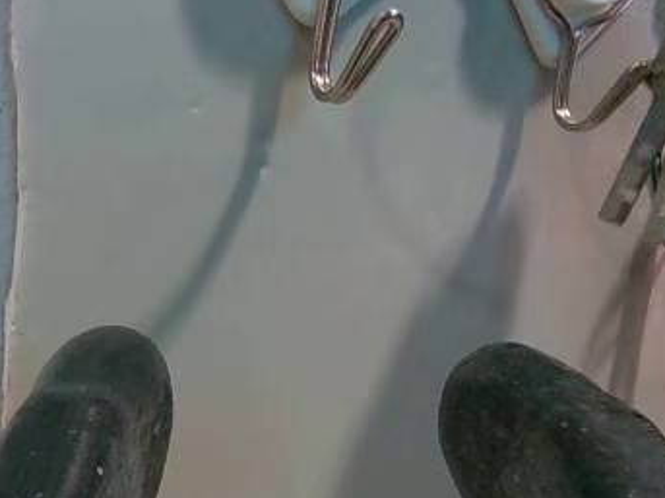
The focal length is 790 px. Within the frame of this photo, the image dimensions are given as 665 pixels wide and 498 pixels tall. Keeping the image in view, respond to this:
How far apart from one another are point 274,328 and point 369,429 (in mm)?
38

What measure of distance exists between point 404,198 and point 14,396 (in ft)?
0.283

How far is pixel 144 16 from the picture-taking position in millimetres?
127

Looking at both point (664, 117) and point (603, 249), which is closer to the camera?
point (664, 117)

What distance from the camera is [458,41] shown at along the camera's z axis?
16.4cm

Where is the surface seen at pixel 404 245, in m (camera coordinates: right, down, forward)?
(0.015, -0.001, 0.169)

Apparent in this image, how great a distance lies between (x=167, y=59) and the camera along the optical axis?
0.428 ft

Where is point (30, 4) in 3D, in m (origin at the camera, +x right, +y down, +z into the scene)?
(-0.046, -0.037, 0.118)

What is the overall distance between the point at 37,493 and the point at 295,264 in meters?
0.096

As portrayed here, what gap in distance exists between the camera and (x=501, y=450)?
89 mm

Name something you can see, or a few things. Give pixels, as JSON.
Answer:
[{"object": "wire hook", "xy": [582, 41]}]

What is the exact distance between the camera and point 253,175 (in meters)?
0.144

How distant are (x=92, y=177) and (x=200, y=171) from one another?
19 millimetres

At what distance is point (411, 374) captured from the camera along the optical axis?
0.180 meters

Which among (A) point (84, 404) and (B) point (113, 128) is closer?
(A) point (84, 404)

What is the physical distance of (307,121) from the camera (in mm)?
148

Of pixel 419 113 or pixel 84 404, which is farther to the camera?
pixel 419 113

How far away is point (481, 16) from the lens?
0.166m
